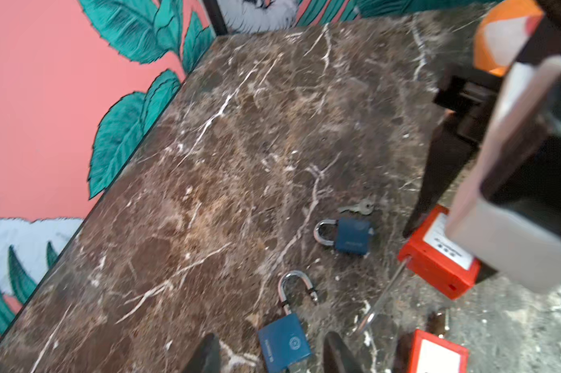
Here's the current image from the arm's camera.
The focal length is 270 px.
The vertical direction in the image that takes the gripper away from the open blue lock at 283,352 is up.
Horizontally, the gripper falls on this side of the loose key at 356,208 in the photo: left
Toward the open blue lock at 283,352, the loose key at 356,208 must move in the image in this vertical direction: down.
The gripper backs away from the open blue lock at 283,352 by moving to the left.
